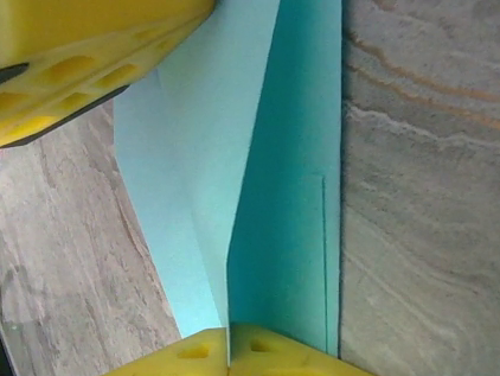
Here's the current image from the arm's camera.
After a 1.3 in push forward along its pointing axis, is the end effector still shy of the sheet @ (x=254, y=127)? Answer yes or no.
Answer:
No.
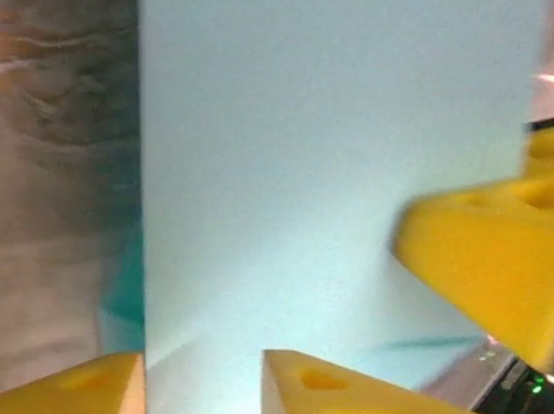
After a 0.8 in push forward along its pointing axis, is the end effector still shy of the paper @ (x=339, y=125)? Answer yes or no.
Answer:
Yes.
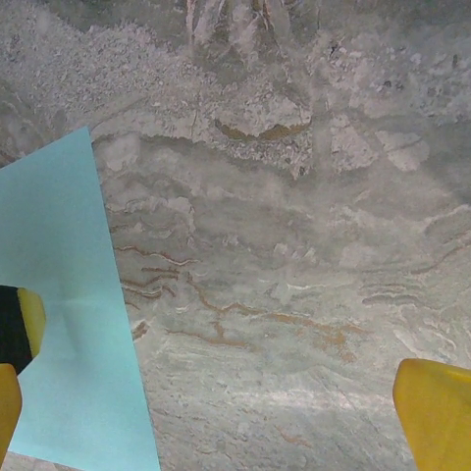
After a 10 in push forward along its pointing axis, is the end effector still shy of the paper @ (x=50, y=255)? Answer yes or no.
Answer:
No.
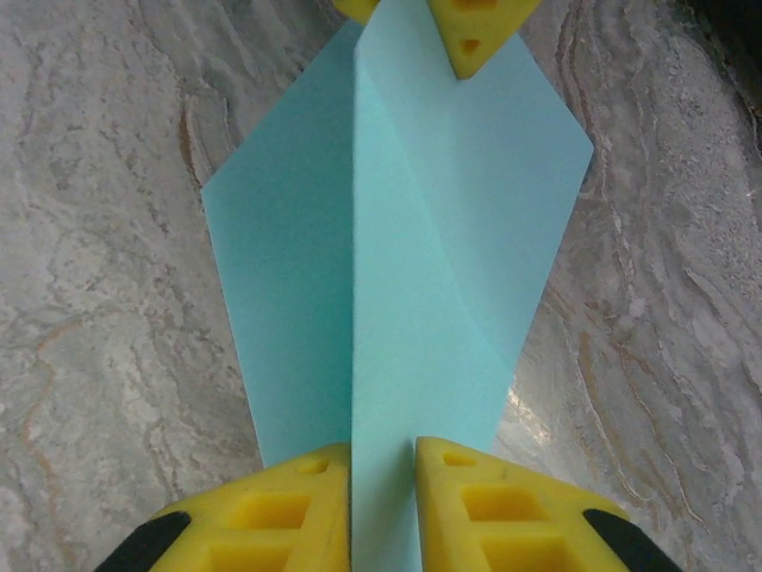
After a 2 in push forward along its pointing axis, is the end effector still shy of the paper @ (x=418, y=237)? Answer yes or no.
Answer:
No.
